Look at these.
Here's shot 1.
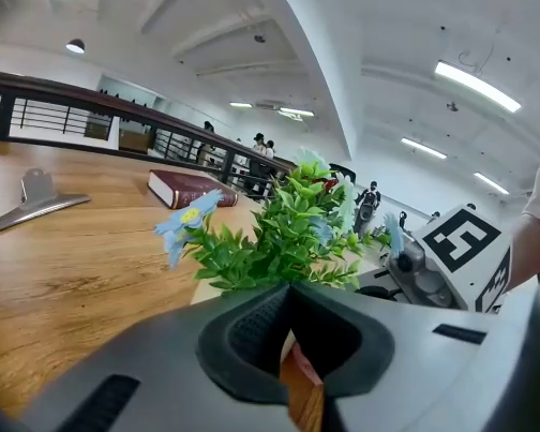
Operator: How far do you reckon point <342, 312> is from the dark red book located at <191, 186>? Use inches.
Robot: 16.5 in.
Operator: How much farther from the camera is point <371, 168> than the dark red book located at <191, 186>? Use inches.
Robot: 147.3 in.
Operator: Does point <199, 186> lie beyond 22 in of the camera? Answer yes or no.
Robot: No.
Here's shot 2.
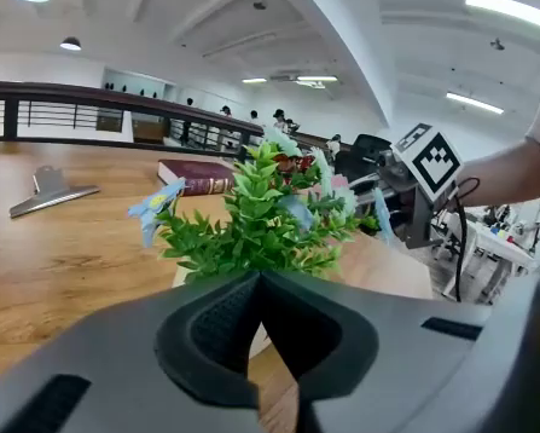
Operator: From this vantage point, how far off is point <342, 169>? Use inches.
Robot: 53.9 in.
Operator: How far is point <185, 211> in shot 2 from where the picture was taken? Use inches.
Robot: 13.2 in.
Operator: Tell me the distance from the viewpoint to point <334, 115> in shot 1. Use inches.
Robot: 90.3 in.
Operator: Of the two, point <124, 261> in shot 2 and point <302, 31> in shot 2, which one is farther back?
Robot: Point <302, 31> in shot 2.
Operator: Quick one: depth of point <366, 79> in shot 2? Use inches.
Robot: 78.5 in.
